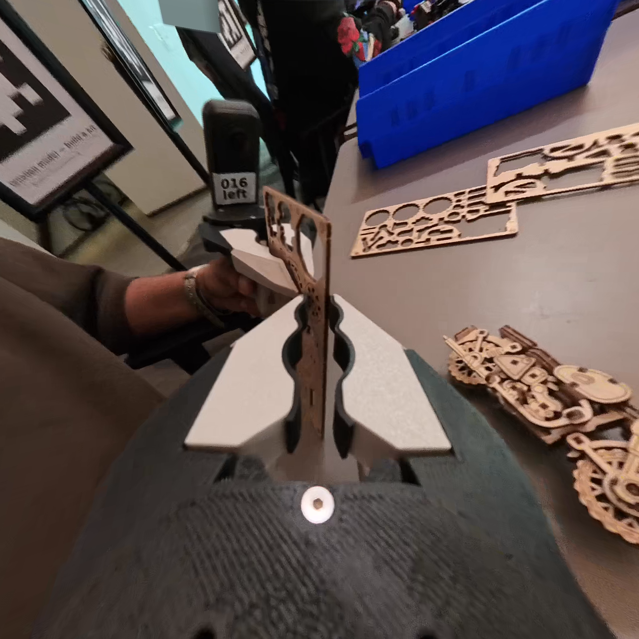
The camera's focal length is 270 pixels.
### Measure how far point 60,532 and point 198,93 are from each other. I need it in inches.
181.9 inches.

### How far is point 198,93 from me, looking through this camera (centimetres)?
340.7 centimetres.

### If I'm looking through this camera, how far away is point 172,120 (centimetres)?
67.6 centimetres.

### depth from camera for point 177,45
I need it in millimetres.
3190 millimetres.

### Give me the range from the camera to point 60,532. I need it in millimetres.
191 millimetres.

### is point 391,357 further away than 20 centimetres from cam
No.

